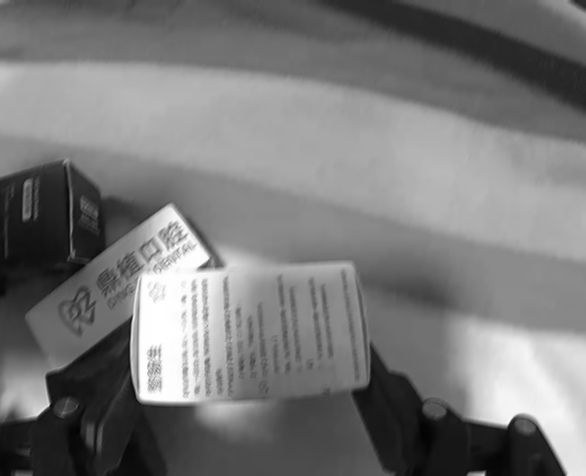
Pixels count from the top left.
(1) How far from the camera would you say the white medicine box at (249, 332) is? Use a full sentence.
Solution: The distance from the camera to the white medicine box at (249, 332) is 9.3 cm.
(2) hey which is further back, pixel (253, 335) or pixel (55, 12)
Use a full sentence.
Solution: Of pixel (253, 335) and pixel (55, 12), the more remote from the camera is pixel (55, 12).
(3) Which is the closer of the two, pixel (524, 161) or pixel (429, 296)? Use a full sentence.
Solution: The nearer to the camera, of pixel (524, 161) and pixel (429, 296), is pixel (429, 296).
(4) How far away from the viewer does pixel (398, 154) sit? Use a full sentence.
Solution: From the lens, pixel (398, 154) is about 14.0 cm away.
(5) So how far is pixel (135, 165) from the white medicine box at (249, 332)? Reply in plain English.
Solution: Straight-line distance, pixel (135, 165) to the white medicine box at (249, 332): 8.5 cm.
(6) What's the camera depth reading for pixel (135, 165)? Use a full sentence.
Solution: The distance between the camera and pixel (135, 165) comes out to 12.7 cm.
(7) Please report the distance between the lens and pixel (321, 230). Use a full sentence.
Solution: The camera is separated from pixel (321, 230) by 12.5 cm.
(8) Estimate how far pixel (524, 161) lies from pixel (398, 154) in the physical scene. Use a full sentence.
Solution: Taking depth into account, pixel (398, 154) and pixel (524, 161) are 7.6 cm apart.
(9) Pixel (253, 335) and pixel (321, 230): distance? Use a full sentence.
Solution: The segment joining pixel (253, 335) and pixel (321, 230) has a length of 4.9 cm.
